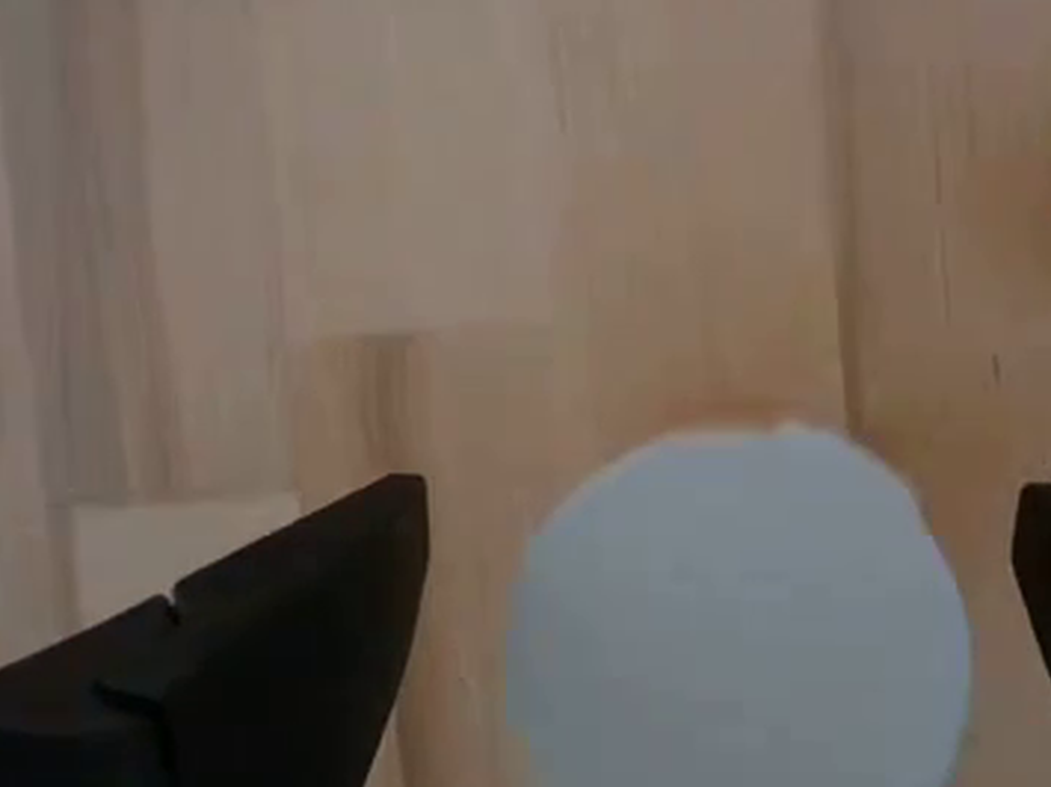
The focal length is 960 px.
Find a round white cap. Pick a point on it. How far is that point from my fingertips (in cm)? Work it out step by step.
Where the fingertips would meet: pixel (744, 534), depth ≈ 11.0 cm
Round white cap: pixel (738, 684), depth ≈ 8.9 cm
Forward = object depth − fingertip depth = 8.9 − 11.0 = -2.1 cm
Right of the fingertips ≈ -0.2 cm
Down from the fingertips ≈ 1.1 cm
Distance = √(forward² + right² + down²) = √((-2.1)² + (-0.2)² + 1.1²) = 2.4 cm
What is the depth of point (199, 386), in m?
0.161
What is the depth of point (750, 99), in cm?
15.4
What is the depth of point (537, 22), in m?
0.155
